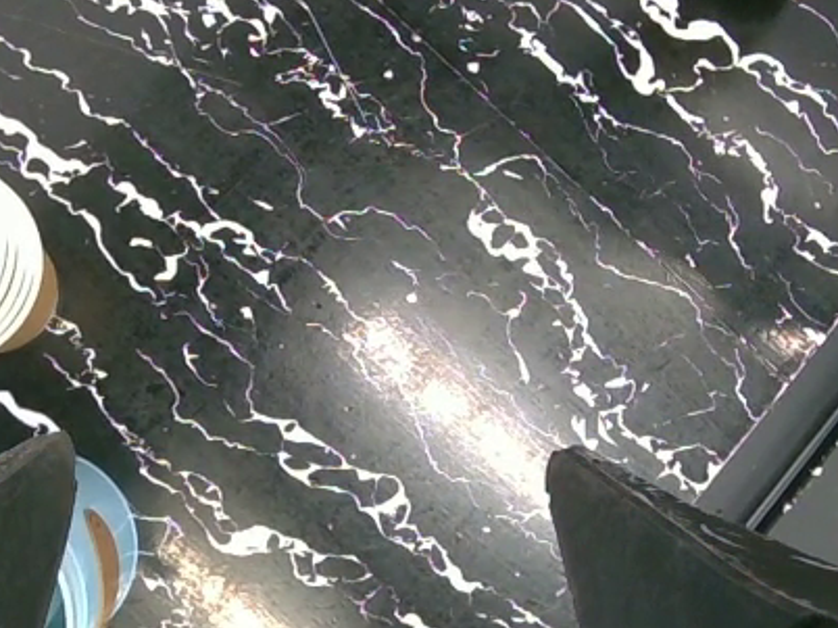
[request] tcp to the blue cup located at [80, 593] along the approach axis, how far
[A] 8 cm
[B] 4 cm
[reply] B
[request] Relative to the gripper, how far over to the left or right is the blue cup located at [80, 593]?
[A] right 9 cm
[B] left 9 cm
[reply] B
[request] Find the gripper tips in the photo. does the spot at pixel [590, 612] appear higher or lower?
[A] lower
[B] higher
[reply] A
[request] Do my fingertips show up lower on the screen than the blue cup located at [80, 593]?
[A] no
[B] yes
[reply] A
